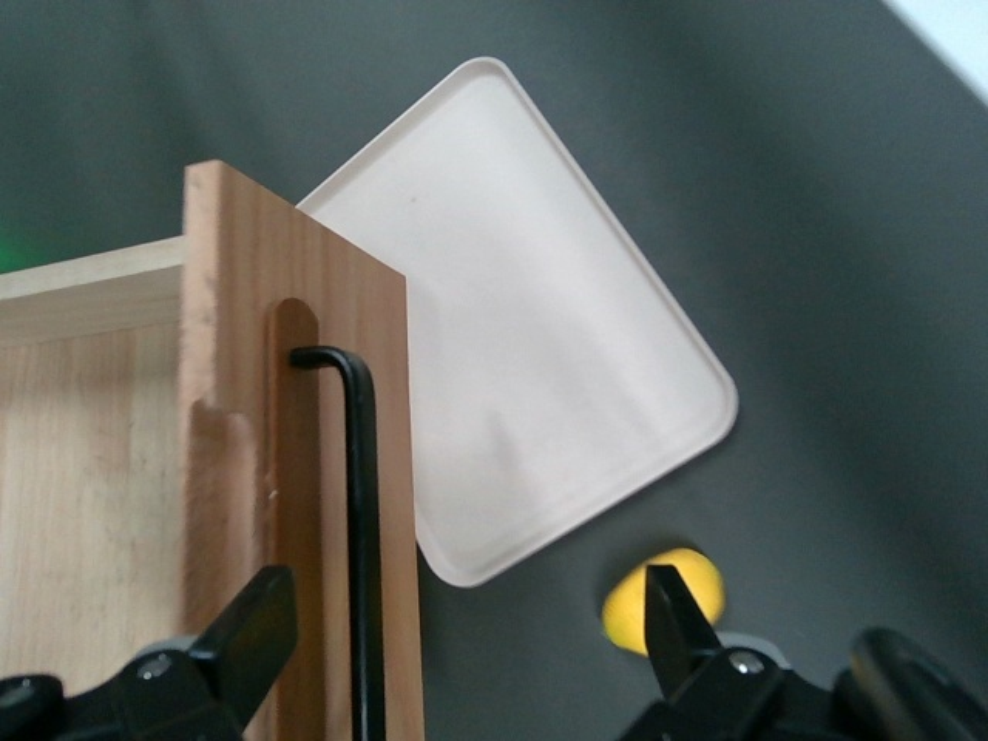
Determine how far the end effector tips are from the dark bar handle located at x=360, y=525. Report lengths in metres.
About 0.036 metres.
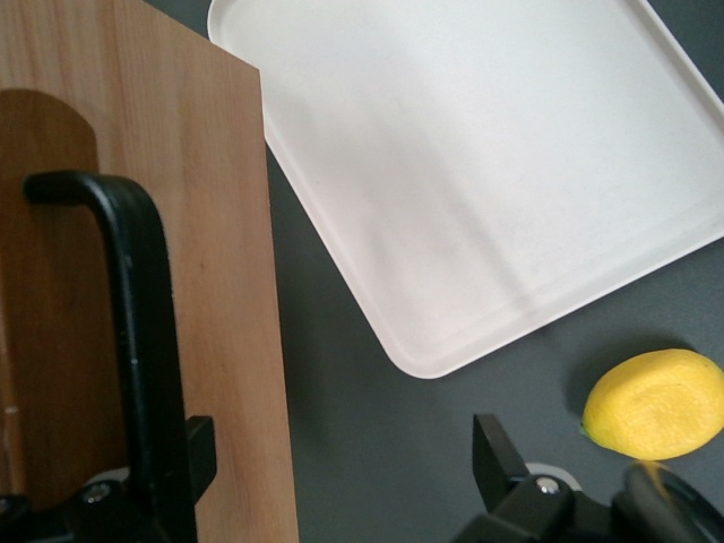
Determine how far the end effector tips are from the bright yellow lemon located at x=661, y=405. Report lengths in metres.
About 0.206 metres.
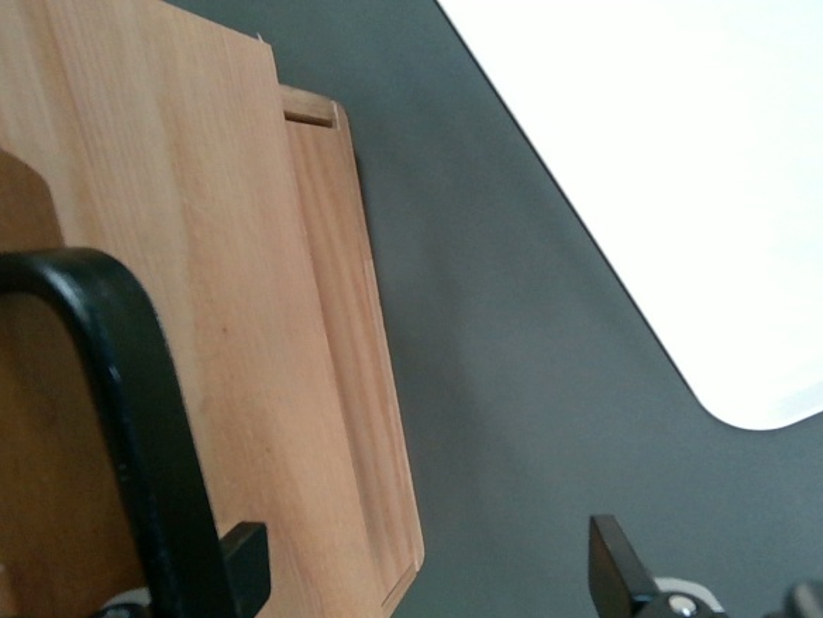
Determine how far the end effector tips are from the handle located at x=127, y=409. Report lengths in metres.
About 0.091 metres.
